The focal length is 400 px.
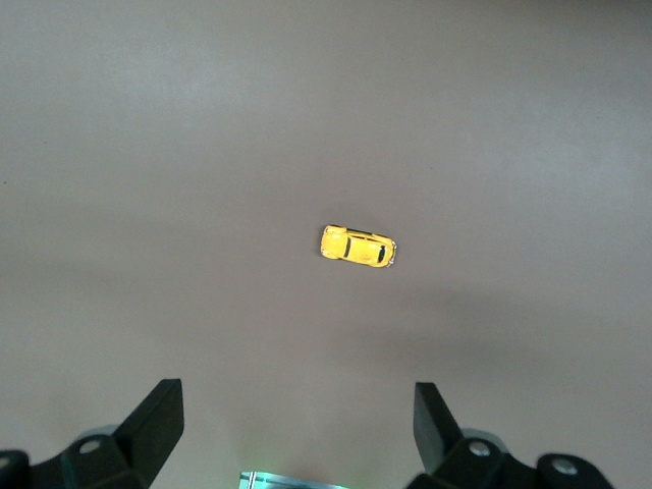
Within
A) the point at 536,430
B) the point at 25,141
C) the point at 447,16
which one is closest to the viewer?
the point at 447,16

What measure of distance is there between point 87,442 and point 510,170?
0.592 meters

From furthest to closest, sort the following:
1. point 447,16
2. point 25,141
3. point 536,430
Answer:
point 536,430 → point 25,141 → point 447,16

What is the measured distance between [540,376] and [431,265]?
0.865ft

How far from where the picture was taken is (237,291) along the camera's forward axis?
61.0 centimetres

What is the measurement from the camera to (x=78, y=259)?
23.67 inches

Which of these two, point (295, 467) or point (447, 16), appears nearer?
point (447, 16)

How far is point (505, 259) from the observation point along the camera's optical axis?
1.960ft

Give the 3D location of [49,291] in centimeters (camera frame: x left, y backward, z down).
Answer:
(43.8, -61.2, 7.2)

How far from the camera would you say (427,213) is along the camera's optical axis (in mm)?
585

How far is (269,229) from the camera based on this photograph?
591 mm

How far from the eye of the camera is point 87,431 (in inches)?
25.98

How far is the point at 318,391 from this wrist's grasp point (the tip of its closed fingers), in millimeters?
511

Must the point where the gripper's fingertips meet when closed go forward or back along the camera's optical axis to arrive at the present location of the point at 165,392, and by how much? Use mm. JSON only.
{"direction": "back", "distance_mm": 26}

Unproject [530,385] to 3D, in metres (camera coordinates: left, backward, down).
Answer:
(-0.329, -0.638, 0.228)

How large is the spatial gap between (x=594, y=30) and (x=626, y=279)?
1.203ft

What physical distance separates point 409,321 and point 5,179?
64.3cm

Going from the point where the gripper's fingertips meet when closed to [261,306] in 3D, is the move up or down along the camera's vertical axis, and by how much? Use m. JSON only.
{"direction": "down", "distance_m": 0.034}

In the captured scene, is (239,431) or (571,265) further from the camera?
(239,431)

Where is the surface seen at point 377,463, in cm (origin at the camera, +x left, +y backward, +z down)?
(-8.4, -66.9, 37.1)

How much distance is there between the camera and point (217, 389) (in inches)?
25.32

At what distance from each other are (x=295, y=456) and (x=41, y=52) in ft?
2.387

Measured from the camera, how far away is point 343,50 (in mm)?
541

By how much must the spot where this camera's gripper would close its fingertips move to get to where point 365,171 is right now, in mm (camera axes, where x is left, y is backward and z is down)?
(-64, -410, -168)

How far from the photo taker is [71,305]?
61.6cm

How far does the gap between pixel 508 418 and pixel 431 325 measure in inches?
8.43

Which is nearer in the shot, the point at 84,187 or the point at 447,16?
the point at 447,16
